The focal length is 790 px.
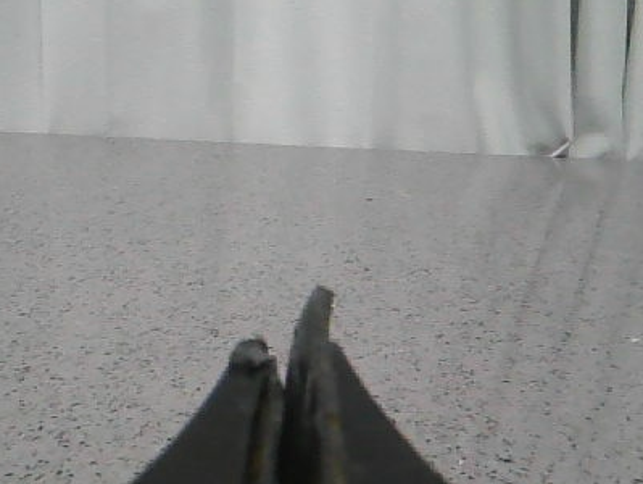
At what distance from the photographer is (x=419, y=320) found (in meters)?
0.414

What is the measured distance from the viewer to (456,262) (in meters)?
0.501

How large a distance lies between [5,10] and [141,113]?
0.154 meters

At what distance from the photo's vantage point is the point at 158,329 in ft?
1.261

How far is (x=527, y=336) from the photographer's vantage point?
0.405 m

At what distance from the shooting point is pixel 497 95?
2.603ft

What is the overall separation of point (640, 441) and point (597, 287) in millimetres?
166

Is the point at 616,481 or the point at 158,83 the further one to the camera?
the point at 158,83

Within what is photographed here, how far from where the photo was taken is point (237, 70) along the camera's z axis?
768 millimetres

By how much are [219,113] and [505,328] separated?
1.484 ft

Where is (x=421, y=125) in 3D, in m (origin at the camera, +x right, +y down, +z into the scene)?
(0.101, -0.118, 0.797)

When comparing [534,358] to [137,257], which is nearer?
[534,358]

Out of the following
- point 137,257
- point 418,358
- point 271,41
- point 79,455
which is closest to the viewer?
point 79,455

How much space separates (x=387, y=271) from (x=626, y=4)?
0.458 meters

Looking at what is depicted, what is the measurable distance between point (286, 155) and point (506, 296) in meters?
0.344

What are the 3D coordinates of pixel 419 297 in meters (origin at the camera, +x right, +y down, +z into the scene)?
(0.055, 0.031, 0.444)

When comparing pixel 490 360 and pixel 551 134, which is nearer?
pixel 490 360

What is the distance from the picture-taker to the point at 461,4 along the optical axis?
755 mm

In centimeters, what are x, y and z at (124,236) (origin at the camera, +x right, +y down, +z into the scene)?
(-12.8, -0.4, 50.9)

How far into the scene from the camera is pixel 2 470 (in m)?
0.274

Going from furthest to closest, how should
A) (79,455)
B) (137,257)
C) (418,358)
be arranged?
(137,257), (418,358), (79,455)

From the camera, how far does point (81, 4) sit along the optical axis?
730 millimetres

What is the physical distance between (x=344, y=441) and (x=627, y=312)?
15.55 inches
